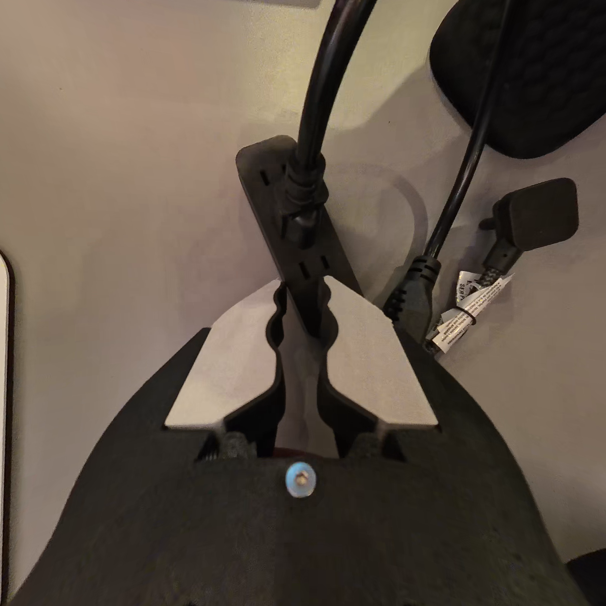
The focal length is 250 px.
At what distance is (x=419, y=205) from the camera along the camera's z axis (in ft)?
0.58

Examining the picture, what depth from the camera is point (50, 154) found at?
0.520 ft

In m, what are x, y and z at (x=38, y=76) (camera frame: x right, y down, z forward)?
(-0.168, -0.144, 0.161)

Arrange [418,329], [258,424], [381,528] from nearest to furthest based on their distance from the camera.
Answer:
[381,528] → [258,424] → [418,329]

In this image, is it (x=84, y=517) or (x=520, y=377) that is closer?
(x=84, y=517)

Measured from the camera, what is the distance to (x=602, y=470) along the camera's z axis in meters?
0.17

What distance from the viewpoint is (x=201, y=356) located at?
8.1 cm

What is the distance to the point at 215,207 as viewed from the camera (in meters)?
0.17

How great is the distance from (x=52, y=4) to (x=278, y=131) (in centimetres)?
16.6

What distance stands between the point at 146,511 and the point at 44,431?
162 mm

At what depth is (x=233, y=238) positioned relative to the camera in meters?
0.17

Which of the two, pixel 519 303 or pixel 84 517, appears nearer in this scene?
pixel 84 517

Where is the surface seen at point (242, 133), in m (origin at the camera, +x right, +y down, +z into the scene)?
(-0.041, -0.114, 0.171)

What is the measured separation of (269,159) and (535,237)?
154 millimetres

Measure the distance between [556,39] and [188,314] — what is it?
0.31 meters

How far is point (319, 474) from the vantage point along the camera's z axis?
0.05 m

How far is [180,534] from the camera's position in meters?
0.04
